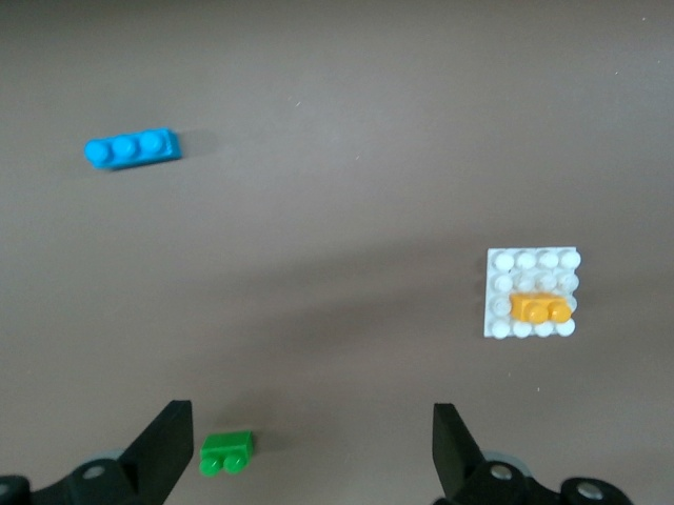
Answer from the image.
Q1. Across the image, toward the yellow block located at (542, 309), which way does the green brick located at (228, 453) need to go? Left or right?
A1. Right

Q2. quick one: does the yellow block located at (542, 309) move right or left to get to the blue three-stud brick located at (131, 148)?
A2. Left

Q3. Considering only width, is the green brick located at (228, 453) too wide to pass between fingers opened to 90 mm?
A3. No

Q4. Does the green brick located at (228, 453) need to move down or up in the image so that it reaches the yellow block located at (542, 309)?
A4. Up

